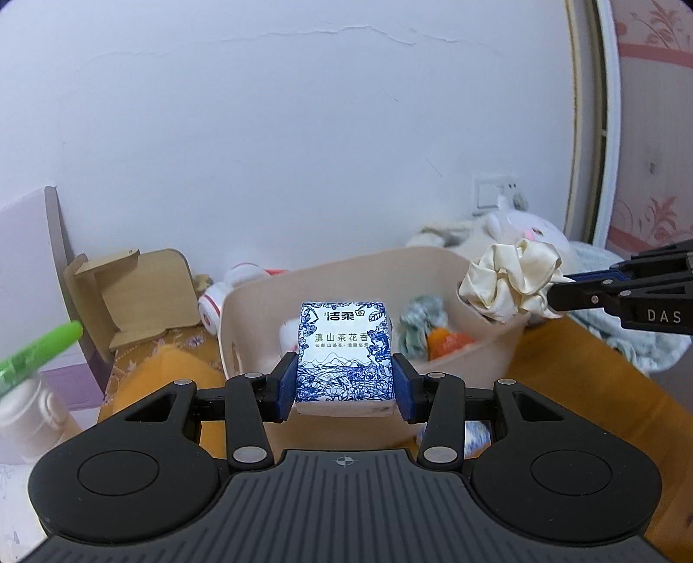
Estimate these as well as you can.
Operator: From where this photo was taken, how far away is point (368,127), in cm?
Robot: 50.2 cm
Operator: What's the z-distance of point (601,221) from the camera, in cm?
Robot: 66.8 cm
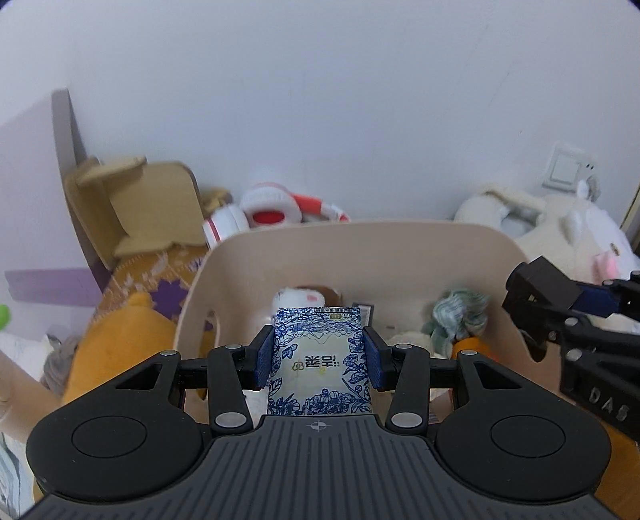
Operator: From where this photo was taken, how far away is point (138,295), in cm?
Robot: 23.8 cm
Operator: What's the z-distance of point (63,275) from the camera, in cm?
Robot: 39.0 cm
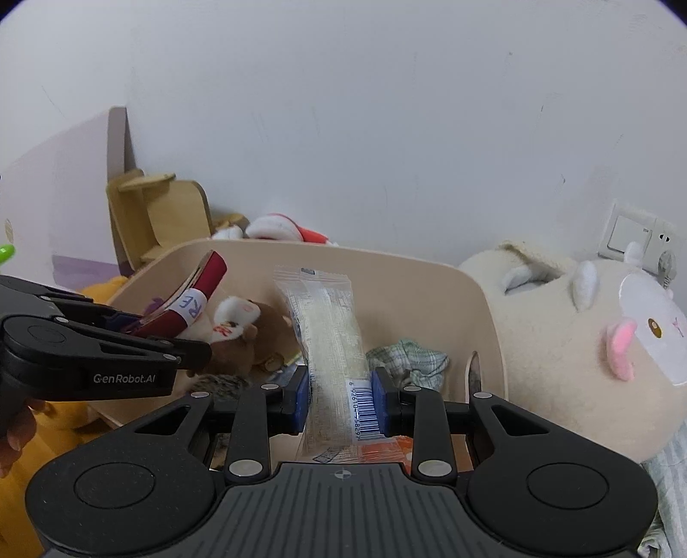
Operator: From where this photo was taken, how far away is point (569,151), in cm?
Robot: 29.2 cm
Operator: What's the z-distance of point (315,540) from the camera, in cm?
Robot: 4.0 cm
